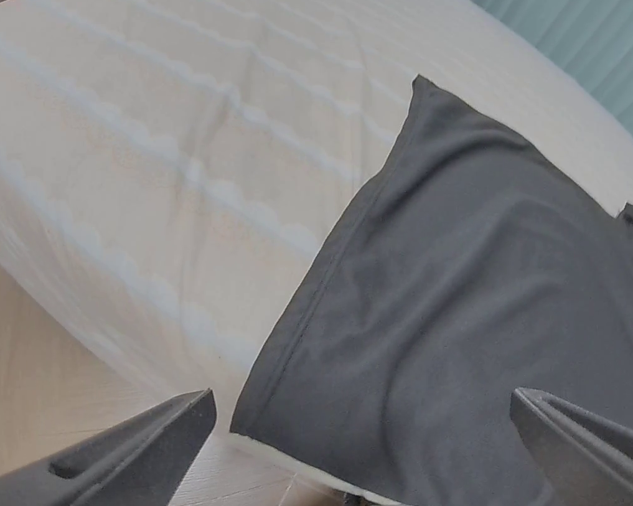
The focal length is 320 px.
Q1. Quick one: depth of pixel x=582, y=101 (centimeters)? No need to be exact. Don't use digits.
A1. seventy-eight centimetres

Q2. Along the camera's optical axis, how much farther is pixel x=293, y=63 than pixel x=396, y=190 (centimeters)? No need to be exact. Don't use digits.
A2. six centimetres

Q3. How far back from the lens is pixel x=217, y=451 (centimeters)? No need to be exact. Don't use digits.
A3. forty-eight centimetres

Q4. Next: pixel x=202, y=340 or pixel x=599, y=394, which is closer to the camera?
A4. pixel x=202, y=340

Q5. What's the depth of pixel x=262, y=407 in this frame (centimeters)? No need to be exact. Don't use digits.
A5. sixteen centimetres

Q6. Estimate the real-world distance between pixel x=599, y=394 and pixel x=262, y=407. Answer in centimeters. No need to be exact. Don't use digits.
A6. twenty-eight centimetres

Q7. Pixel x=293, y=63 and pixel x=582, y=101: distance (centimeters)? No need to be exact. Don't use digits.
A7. one hundred five centimetres

